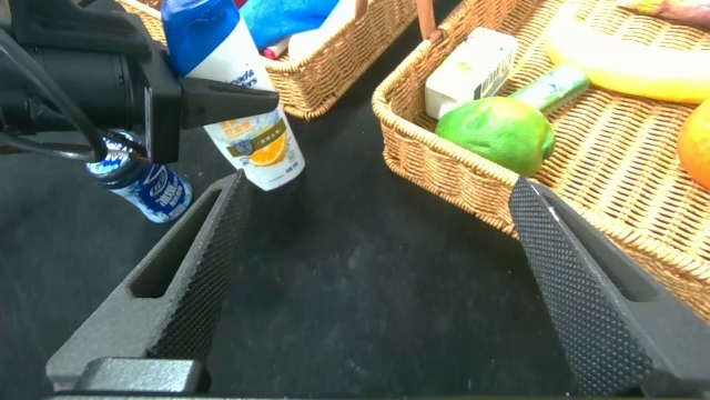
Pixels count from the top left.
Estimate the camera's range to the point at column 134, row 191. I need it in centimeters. 30.0 centimeters
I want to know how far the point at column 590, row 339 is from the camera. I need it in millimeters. 77 millimeters
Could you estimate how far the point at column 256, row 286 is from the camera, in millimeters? 289 millimeters
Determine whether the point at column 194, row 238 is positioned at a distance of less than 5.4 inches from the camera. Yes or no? Yes
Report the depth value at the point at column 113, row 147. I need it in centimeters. 28.9 centimeters
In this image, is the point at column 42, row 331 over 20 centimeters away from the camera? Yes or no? Yes
